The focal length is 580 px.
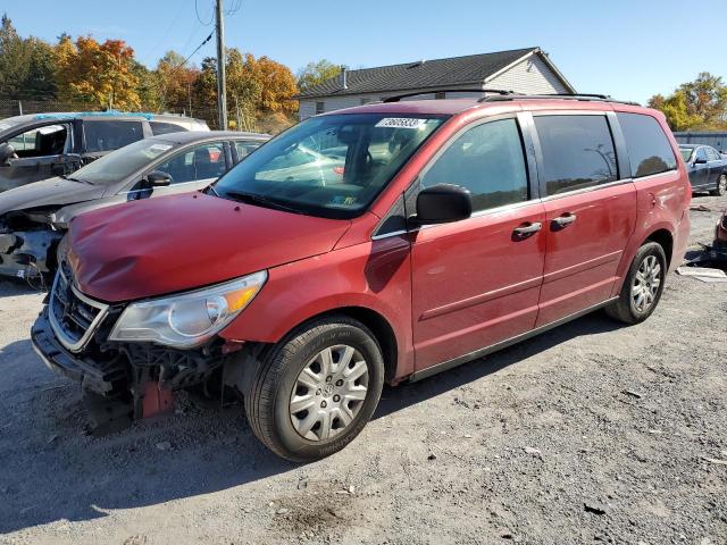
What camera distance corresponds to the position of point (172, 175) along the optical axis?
20.7 ft

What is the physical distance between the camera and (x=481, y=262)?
356 cm

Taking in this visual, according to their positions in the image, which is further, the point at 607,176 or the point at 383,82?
the point at 383,82

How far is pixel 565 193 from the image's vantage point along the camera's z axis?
409cm

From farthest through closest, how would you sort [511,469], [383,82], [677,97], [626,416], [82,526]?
[677,97] → [383,82] → [626,416] → [511,469] → [82,526]

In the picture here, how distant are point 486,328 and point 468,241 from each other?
0.64 m

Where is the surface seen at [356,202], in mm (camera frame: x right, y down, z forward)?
(-41, -388, 3238)

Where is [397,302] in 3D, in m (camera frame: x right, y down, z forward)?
(0.18, 0.16, 3.19)

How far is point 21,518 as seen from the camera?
266 centimetres

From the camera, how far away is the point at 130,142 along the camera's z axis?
857 cm

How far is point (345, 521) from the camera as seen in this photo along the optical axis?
2678 millimetres

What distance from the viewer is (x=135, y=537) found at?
2559 millimetres

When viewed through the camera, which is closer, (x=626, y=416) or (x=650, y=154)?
(x=626, y=416)

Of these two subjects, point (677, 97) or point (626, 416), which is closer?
point (626, 416)

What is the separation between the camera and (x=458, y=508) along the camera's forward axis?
9.11ft

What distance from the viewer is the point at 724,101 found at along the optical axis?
7662cm

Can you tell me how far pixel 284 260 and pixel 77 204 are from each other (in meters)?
3.92

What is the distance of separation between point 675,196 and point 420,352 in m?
3.21

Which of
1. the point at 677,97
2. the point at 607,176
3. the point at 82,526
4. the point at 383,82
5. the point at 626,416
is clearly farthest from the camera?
the point at 677,97

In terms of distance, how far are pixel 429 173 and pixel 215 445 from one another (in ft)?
6.47

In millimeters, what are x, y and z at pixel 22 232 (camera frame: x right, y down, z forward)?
(-3333, -394, 5691)

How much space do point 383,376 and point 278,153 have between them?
1.77m

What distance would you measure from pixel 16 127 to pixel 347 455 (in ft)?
25.0
